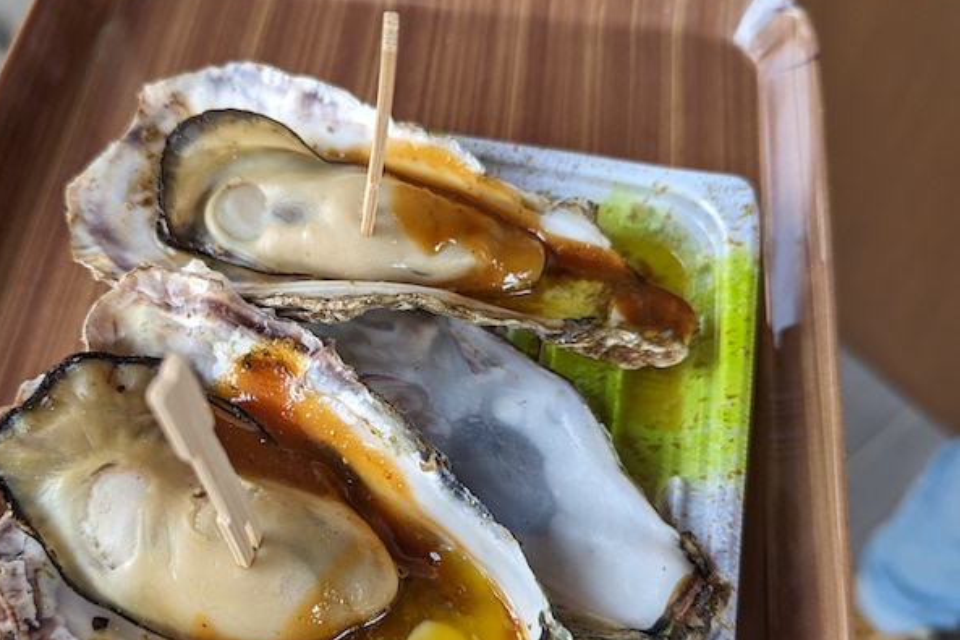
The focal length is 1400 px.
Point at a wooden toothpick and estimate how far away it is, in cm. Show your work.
Location: (381, 119)
Opposite edges: (368, 235), (394, 12)
Size in the image = sqrt((394 - 368)**2 + (235 - 12)**2) = 225 px
Actual size ~ 4.3 cm
Distance = focal length * actual size / size in the image = 1400 * 4.3 / 225 = 26.8 cm
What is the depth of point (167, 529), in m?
0.263
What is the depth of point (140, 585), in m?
0.261
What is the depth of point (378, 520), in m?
0.274
